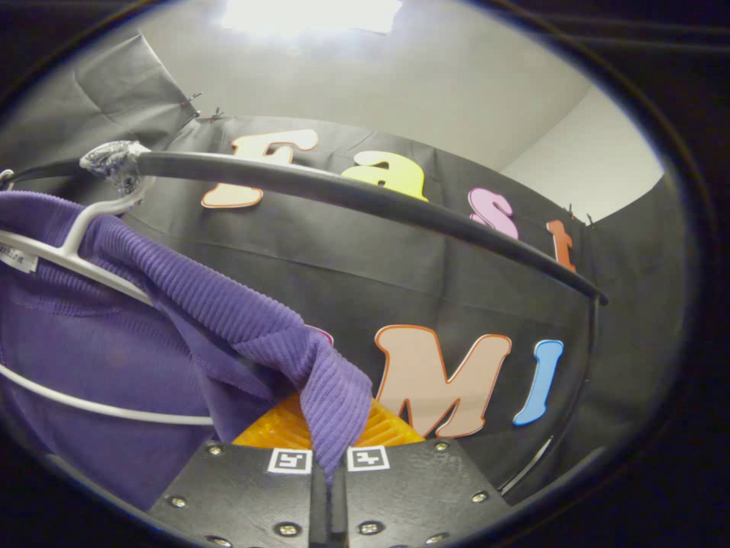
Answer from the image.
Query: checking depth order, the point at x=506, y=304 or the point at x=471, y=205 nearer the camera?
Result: point at x=506, y=304
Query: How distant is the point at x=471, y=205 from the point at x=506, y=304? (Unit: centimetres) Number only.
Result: 34.4
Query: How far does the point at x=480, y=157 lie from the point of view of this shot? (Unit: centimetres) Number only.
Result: 148.9
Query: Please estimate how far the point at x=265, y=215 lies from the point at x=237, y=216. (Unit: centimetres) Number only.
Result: 6.7
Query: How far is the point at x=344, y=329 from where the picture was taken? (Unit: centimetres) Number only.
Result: 43.9
